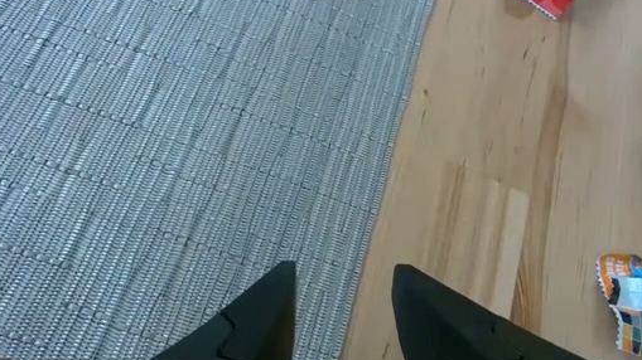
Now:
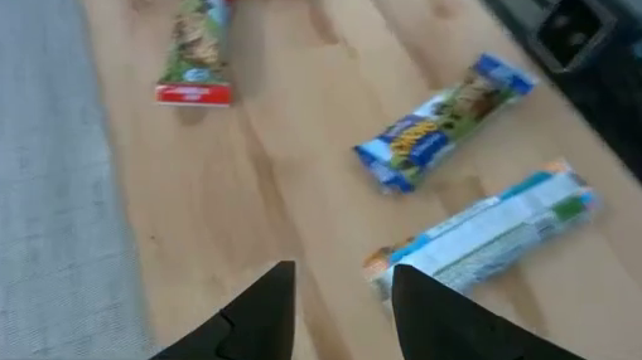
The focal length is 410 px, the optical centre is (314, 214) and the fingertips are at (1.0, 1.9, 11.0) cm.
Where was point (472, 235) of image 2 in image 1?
out of view
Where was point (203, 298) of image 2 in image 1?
[441, 183]
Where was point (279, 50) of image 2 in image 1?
out of view
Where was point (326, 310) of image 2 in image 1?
[541, 271]
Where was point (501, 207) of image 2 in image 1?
out of view
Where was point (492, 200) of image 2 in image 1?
out of view
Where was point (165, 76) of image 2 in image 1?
out of view
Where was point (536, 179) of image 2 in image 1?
out of view
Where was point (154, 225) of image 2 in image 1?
[432, 82]
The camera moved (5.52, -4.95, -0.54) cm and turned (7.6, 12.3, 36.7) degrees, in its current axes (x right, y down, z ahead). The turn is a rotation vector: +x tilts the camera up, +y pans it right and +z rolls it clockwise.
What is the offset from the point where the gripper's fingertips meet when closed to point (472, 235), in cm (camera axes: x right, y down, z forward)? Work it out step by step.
Match in image 1: out of view, so can't triangulate
Estimated depth ≈ 19.9 cm
Right of the camera = (x - centre x) × depth / focal length = (472 - 314) × 19.9 / 410 = 7.7 cm
Down from the camera = (y - centre y) × depth / focal length = (235 - 214) × 19.9 / 410 = 1.0 cm
Offset = (right, down, depth) - fingertips = (7.7, 1.0, 19.9) - (1.0, 1.9, 11.0) = (6.7, -0.9, 8.9) cm
Between the fingers? no
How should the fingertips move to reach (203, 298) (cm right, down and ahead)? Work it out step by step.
Match in image 1: (441, 183)
Lens distortion: small
With the camera's turn undone = (441, 183) rotated by (-7.6, -12.3, -36.7) degrees = (329, 194)
Parallax in x = 329 - 203 = 126 px
Pixels from centre = 329 - 314 = 15 px
Depth = (focal length × move right - pixels from centre × move ahead) / parallax = (410 × 5.52 - 15 × (-0.54)) / 126 = (2263.2 - (-8.1)) / 126 = 2271.3 / 126 = 18.0 cm
Right of the camera = (x - centre x) × depth / focal length = (203 - 314) × 18.0 / 410 = -4.9 cm
Down from the camera = (y - centre y) × depth / focal length = (298 - 214) × 18.0 / 410 = 3.7 cm
Offset = (right, down, depth) - fingertips = (-4.9, 3.7, 18.0) - (1.0, 1.9, 11.0) = (-5.9, 1.8, 7.0) cm
Between the fingers? no
